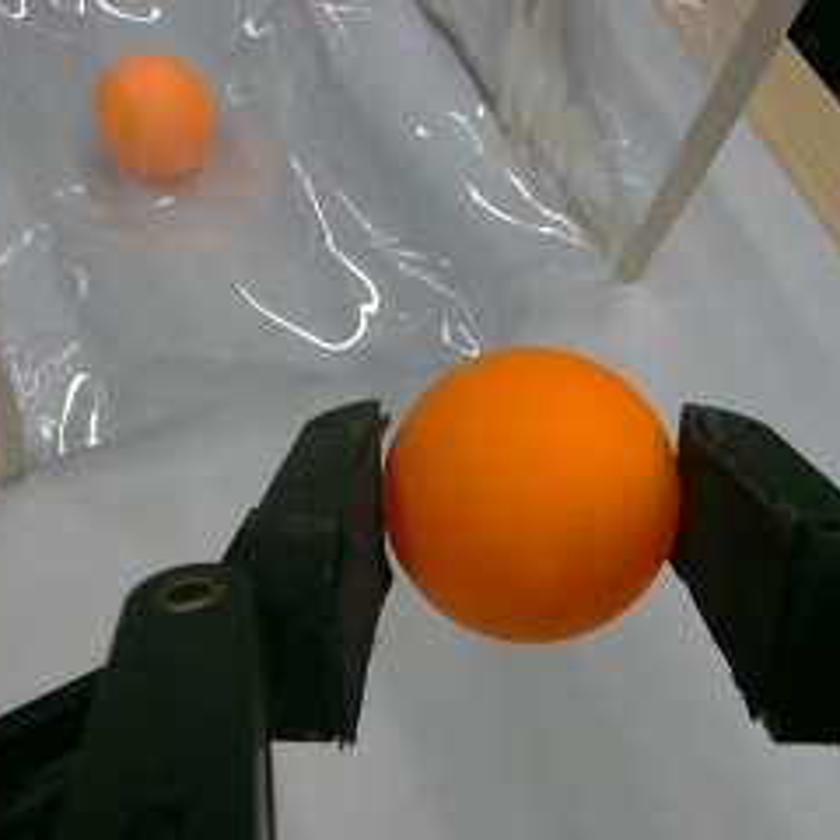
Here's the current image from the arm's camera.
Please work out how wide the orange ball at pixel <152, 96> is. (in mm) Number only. 39
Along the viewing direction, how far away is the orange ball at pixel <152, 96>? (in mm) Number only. 253
